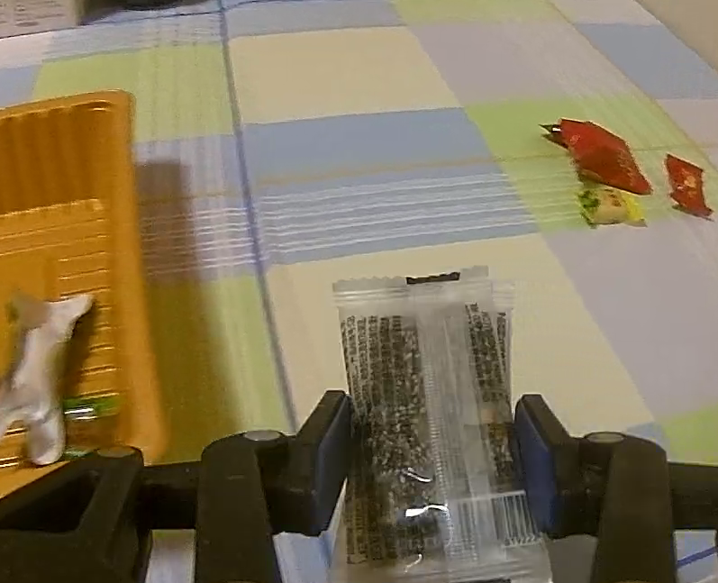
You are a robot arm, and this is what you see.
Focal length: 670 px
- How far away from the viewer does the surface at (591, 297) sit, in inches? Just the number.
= 14.8
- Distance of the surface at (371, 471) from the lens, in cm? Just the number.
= 14.7
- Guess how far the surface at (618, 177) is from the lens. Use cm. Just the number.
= 43.8
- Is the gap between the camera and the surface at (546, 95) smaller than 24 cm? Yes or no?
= no
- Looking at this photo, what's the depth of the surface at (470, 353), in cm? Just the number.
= 15.9
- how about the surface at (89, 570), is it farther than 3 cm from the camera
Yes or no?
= yes
